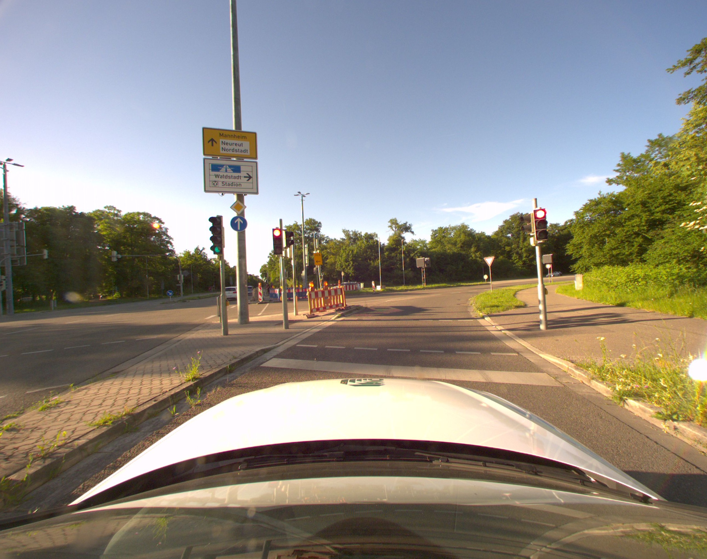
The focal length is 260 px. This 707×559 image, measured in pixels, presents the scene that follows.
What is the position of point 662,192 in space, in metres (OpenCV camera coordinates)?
(23.29, -6.46, 20.26)

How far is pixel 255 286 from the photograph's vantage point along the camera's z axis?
2067cm

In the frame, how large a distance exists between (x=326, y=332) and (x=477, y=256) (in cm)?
7363

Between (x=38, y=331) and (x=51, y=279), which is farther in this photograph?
(x=51, y=279)

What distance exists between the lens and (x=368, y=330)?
7823 millimetres

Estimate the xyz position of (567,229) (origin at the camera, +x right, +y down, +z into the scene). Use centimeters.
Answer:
(1964, -448, 2488)

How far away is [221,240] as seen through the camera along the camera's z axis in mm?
7540

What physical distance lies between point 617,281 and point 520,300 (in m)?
4.62

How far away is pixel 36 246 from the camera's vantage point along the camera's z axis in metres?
38.4

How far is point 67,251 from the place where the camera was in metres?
41.5

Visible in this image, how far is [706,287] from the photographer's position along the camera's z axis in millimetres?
8656

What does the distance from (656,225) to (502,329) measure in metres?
22.6

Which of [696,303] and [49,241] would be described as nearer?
[696,303]

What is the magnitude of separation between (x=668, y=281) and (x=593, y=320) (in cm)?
602

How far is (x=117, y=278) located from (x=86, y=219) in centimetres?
1255

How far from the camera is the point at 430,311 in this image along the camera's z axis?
1176 centimetres

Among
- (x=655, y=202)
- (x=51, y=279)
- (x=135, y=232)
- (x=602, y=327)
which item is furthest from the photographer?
(x=135, y=232)

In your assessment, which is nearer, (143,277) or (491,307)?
(491,307)

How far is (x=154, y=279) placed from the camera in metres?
64.3

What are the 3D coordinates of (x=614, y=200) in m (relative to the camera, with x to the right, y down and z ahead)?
(20.75, -6.22, 21.46)

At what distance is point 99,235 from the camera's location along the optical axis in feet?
155

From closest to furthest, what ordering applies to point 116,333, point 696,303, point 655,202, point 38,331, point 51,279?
point 696,303 < point 116,333 < point 38,331 < point 655,202 < point 51,279

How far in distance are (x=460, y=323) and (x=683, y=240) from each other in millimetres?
11041
